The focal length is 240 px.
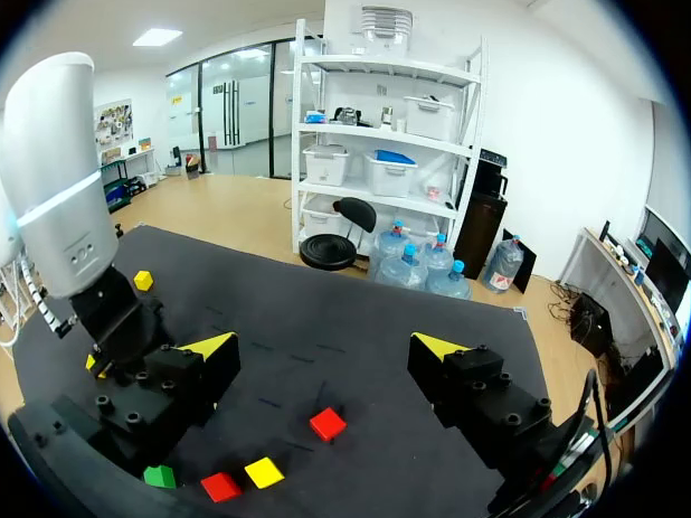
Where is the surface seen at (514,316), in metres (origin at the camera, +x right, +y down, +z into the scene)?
(0.388, 0.131, 0.427)

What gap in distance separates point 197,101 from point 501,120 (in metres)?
4.33

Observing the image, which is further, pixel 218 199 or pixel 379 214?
pixel 218 199

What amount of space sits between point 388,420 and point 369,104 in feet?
6.23

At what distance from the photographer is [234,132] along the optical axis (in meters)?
3.07

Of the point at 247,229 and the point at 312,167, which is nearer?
the point at 312,167

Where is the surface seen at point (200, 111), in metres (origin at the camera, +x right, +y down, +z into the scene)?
(-2.423, -2.515, 2.866)

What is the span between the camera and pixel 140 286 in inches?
14.24

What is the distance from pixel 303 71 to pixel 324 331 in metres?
1.54

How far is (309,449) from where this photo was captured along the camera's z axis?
0.694 ft

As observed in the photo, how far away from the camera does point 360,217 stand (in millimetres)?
1253

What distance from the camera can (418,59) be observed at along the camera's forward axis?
111.5cm

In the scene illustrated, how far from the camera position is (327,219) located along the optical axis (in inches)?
63.71

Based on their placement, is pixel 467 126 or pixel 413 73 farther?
pixel 467 126

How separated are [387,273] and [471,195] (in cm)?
83.2

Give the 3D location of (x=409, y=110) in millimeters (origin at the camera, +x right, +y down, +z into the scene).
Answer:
(380, -845, 1123)

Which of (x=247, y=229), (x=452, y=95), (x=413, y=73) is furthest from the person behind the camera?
(x=247, y=229)

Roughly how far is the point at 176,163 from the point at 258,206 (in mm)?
2669

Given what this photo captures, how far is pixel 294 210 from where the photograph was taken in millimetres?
1660

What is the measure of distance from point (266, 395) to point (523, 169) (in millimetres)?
2081

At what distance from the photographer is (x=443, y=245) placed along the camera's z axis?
4.373 ft

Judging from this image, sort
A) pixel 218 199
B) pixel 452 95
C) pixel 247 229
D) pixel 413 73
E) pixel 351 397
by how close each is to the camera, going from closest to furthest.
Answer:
pixel 351 397, pixel 413 73, pixel 452 95, pixel 247 229, pixel 218 199

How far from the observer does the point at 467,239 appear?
5.061 ft
